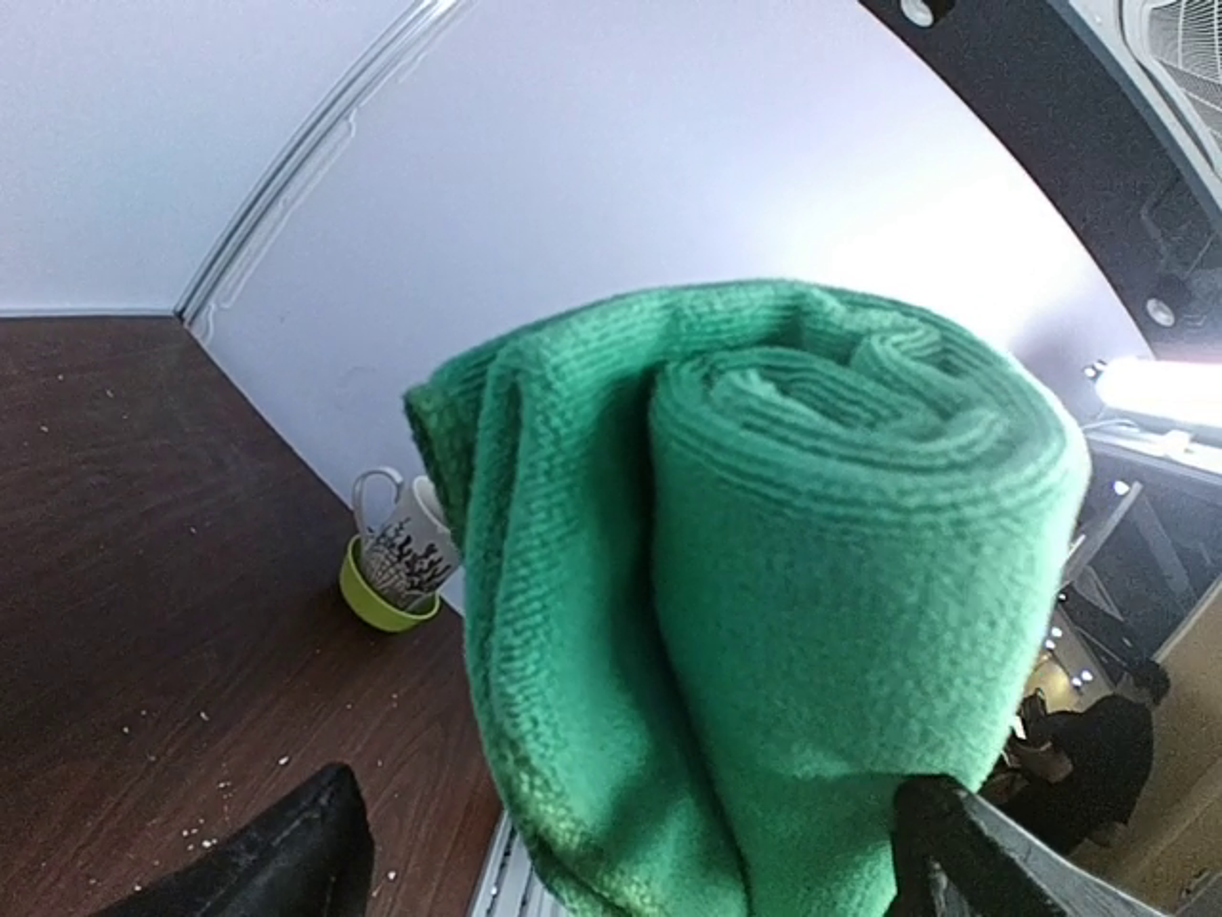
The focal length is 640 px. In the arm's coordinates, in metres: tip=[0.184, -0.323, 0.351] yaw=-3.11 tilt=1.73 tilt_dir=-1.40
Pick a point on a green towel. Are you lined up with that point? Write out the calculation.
Green towel: at (749, 520)
Going straight down, the gripper lands at: (634, 811)
Offset right in the image: about -0.025 m (measured parallel to the ground, though from here the point appears right of the landing spot)
Offset up in the image: about -0.010 m (measured parallel to the ground, though from here the point appears above the landing spot)
Image right, in the arm's axes = (cos(yaw), sin(yaw)) = (cos(-3.11), sin(-3.11)) = (-1.000, -0.032)
Image up, in the arm's axes = (-sin(yaw), cos(yaw)) = (0.032, -1.000)
Move = offset right * image right + offset up * image up = -0.025 * (-1.000, -0.032) + (-0.010) * (0.032, -1.000) = (0.025, 0.011) m
Target = tip + move = (0.184, -0.323) + (0.025, 0.011) = (0.209, -0.312) m
Length of the move = sqrt(0.025^2 + 0.011^2) = 0.027 m
Lined up (within 0.02 m)? 0.027 >= 0.02, so no
